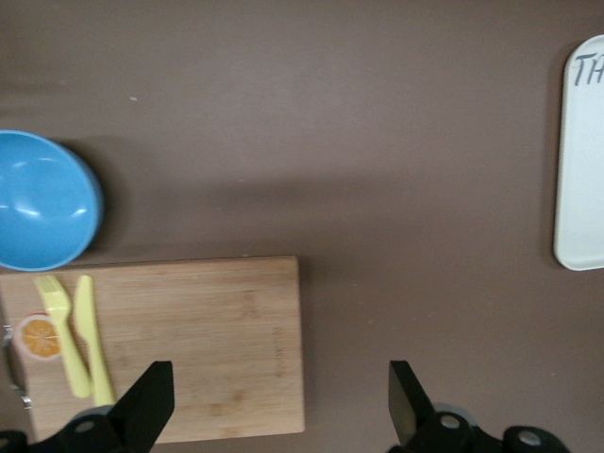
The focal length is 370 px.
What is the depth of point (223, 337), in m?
0.430
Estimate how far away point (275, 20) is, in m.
0.369
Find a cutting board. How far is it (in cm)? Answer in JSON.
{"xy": [221, 318], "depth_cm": 42.5}
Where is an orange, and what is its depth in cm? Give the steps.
Pixel: (36, 337)
Edges: (29, 315), (43, 359)
Size in pixels = sqrt((43 - 29)^2 + (359 - 315)^2) = 46 px
Real size: about 5.5 cm
Distance from the camera = focal length * real size / size in pixels = 370 * 5.5 / 46 = 44.2 cm
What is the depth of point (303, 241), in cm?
42.4
